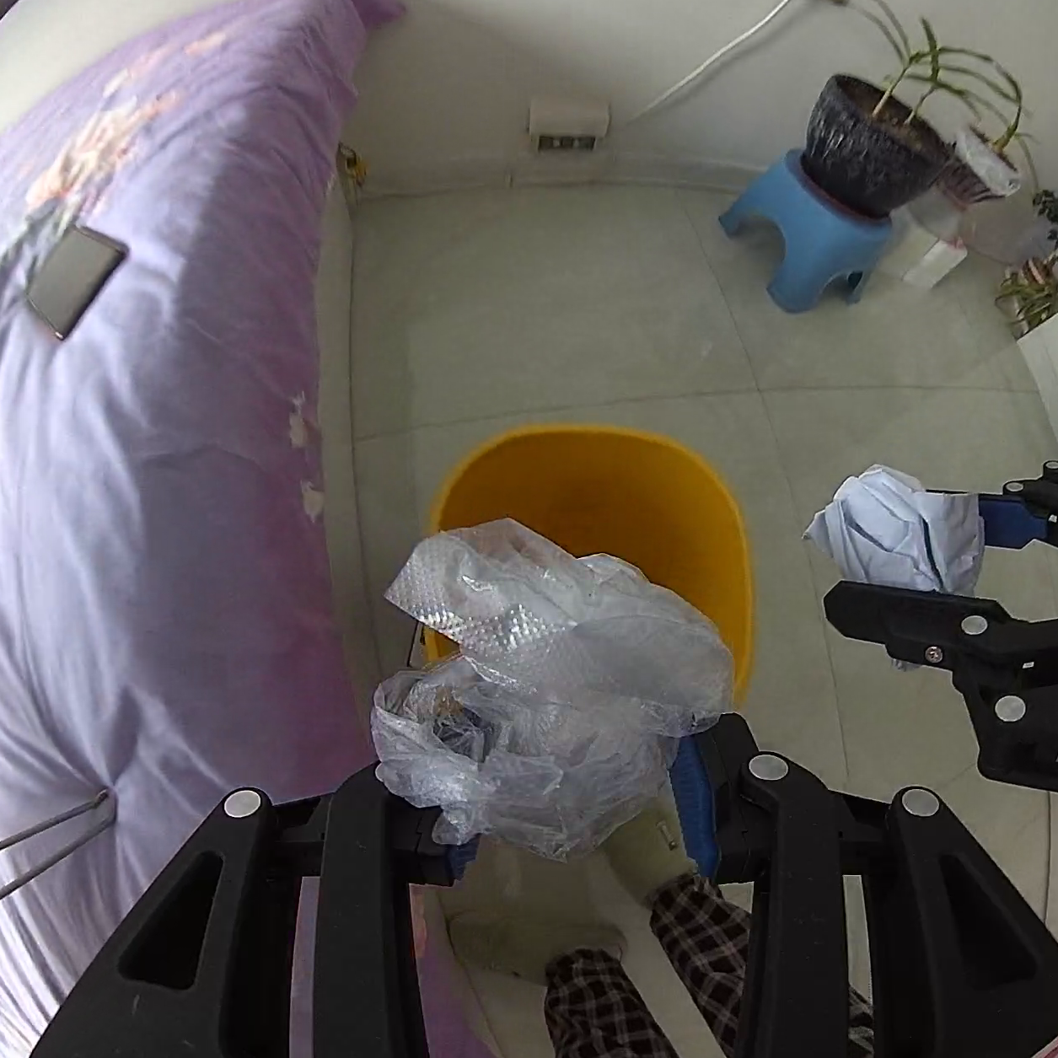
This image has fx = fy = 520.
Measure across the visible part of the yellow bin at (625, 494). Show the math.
Real size ≈ 20.3 cm
Edge pixels: (481, 447), (753, 595)
Size in pixels = √((753 - 481)² + (595 - 447)²) = 310 px
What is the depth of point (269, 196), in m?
0.262
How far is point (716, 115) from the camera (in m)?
0.727
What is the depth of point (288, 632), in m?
0.242
